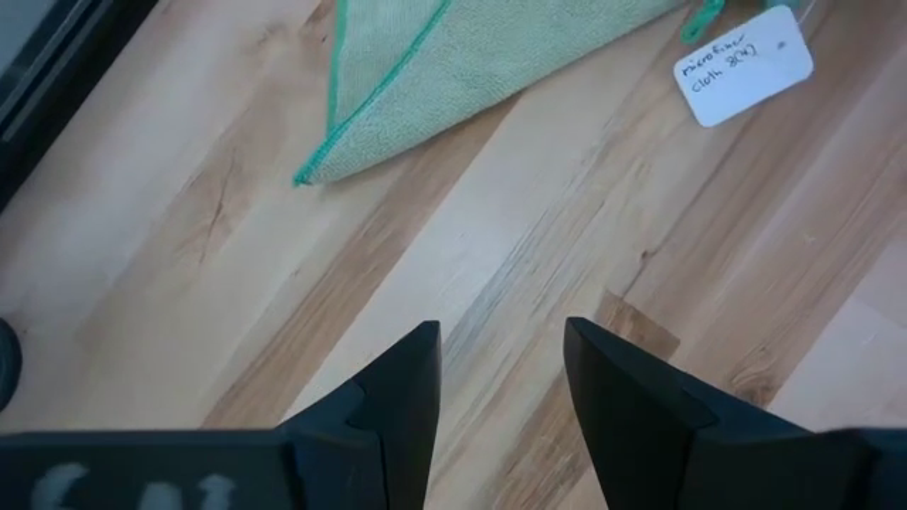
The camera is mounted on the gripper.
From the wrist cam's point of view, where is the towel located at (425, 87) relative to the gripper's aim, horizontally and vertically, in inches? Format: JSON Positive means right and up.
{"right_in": -1.1, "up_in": 2.3}
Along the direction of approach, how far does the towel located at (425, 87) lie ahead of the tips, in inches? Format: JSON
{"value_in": 6.5}
